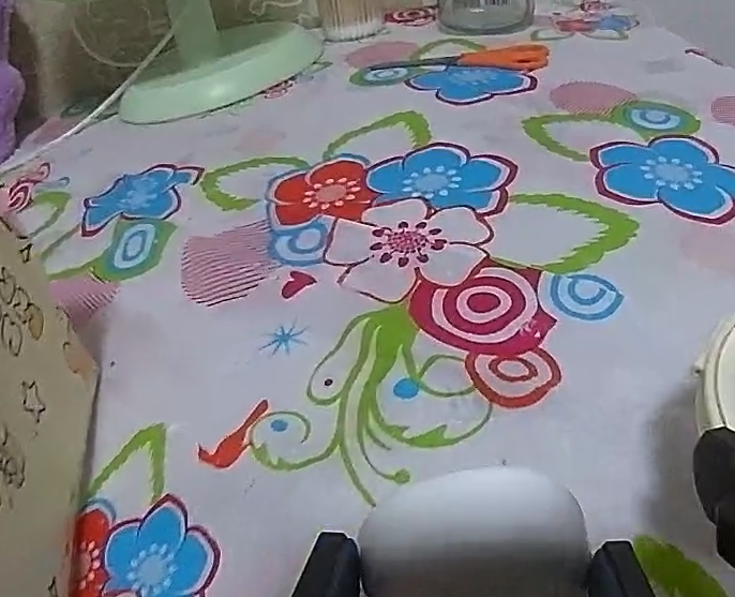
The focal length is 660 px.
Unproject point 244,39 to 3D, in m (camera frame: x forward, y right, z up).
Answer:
(0.530, -0.110, 0.223)

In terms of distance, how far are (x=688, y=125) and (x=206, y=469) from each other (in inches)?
11.68

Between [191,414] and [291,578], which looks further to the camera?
[191,414]

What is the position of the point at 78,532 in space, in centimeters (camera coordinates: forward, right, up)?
(18.9, -9.6, -7.1)

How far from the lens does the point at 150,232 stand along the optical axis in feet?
1.07

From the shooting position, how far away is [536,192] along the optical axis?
0.29 metres

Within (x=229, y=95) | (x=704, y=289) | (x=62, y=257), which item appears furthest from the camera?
(x=229, y=95)

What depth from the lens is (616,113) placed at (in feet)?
1.13

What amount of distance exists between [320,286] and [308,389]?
0.179ft

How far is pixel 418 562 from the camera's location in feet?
0.34

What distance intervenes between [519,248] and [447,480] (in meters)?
0.16

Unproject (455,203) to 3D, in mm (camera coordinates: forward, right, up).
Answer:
(292, 39, 43)

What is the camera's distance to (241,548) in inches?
6.81

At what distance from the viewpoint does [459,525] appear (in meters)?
0.11

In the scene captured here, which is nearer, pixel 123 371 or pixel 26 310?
pixel 26 310

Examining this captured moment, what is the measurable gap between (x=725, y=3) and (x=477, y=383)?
67.5 cm

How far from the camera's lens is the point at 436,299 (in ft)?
0.79

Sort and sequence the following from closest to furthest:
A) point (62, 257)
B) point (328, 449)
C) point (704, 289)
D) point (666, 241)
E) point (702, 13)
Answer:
point (328, 449) → point (704, 289) → point (666, 241) → point (62, 257) → point (702, 13)

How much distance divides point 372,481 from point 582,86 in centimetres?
30.1

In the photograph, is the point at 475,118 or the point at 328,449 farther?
the point at 475,118

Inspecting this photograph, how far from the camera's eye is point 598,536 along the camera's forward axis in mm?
153

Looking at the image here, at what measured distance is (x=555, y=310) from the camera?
22.3cm

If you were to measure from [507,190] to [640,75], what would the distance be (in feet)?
0.58
